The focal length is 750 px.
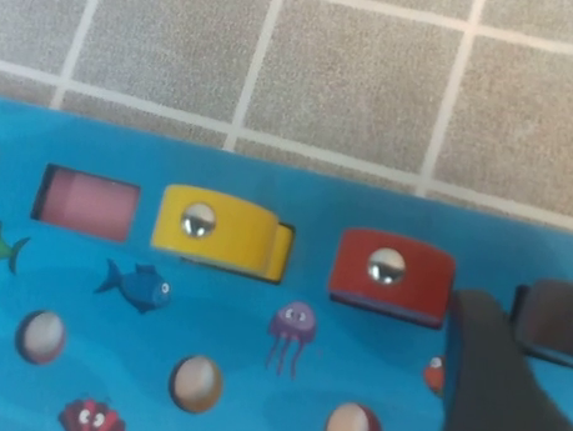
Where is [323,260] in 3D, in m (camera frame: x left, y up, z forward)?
(-0.008, -0.010, 0.169)

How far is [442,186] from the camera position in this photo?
0.173 meters

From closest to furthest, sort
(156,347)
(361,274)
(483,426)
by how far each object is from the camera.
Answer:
(483,426), (361,274), (156,347)

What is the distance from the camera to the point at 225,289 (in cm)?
17.2

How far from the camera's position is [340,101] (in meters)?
0.181

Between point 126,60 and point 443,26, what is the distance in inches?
3.14

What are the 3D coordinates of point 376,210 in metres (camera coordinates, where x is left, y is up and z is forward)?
(-0.020, 0.001, 0.169)

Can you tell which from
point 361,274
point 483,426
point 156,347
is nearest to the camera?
point 483,426

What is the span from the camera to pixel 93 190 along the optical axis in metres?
0.183

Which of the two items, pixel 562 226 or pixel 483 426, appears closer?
pixel 483 426

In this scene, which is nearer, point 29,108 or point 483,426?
point 483,426

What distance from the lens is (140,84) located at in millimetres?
192

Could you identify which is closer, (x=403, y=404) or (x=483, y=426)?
(x=483, y=426)

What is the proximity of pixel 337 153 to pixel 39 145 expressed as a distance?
0.073m

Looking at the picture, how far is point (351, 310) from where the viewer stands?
16.6cm

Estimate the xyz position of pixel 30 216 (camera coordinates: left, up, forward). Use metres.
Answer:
(0.061, 0.000, 0.184)

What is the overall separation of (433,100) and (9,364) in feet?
0.382

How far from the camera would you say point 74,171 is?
0.184 m

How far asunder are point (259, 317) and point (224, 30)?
7.3 centimetres

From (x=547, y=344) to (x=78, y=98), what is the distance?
127 millimetres

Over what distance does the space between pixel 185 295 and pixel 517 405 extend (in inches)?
4.15

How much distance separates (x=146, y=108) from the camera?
19.0cm

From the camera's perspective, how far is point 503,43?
0.577 feet
